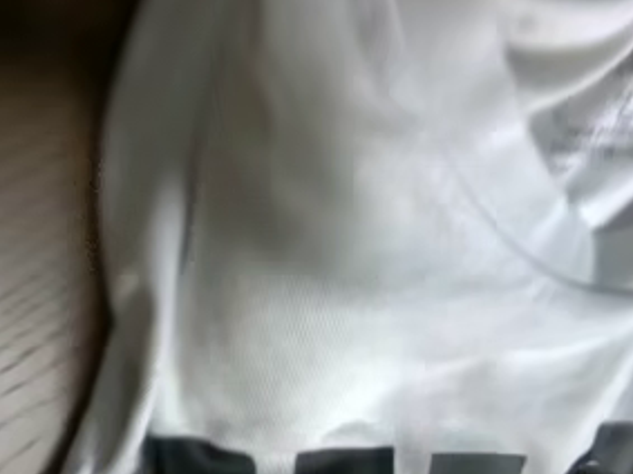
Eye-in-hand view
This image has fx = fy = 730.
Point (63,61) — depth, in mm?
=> 123 millimeters
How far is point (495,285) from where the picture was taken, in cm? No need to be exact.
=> 14 centimeters
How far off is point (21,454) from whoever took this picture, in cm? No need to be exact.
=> 14 centimeters
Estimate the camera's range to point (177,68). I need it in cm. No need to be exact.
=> 13 centimeters
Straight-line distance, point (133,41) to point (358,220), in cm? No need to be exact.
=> 5 centimeters
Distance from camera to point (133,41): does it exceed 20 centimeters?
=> no
